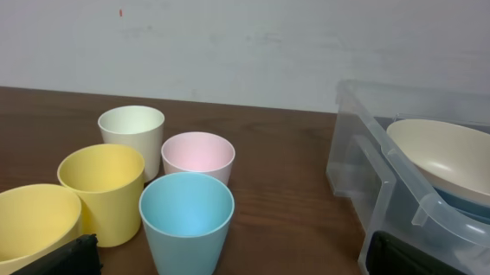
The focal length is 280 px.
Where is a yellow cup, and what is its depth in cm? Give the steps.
Pixel: (99, 172)
Edges: (90, 146), (132, 235)
Span in the image = sqrt((132 - 90)^2 + (235 - 146)^2) = 98 px
True span ≈ 10.1 cm
Distance from the camera = focal length * true span / span in the image = 280 * 10.1 / 98 = 28.9 cm
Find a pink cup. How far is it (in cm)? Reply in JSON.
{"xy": [196, 151], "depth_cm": 33.4}
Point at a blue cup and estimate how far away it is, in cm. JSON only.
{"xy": [186, 201], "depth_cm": 27.2}
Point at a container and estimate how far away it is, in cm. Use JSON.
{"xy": [375, 177], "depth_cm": 27.5}
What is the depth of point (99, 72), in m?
0.58
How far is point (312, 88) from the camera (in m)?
0.59
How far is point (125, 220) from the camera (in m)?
0.27
